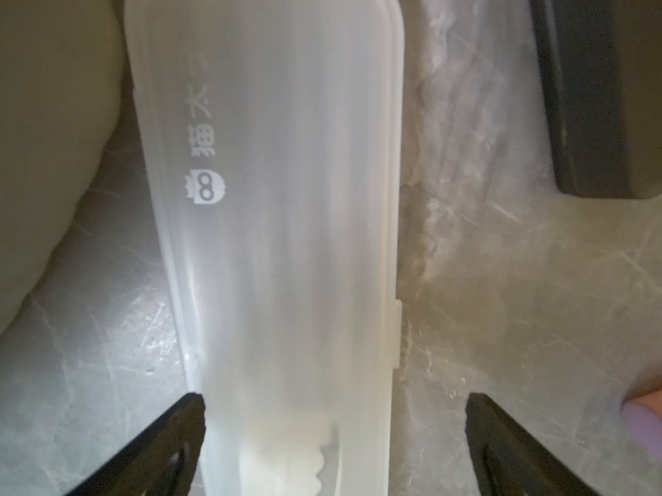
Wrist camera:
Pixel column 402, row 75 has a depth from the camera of 99 mm.
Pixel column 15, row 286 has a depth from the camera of 86 mm.
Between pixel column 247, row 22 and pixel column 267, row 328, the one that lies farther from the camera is pixel column 267, row 328.
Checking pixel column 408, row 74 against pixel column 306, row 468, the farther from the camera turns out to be pixel column 306, row 468.
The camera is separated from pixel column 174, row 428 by 81 mm.
